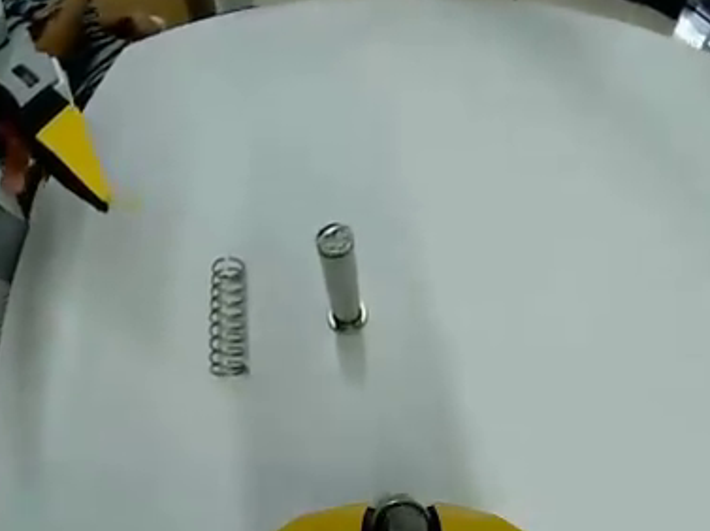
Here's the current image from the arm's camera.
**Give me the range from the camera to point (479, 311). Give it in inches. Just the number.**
6.6

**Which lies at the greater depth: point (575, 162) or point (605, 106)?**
point (605, 106)

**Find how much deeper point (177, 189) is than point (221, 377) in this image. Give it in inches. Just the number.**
2.5

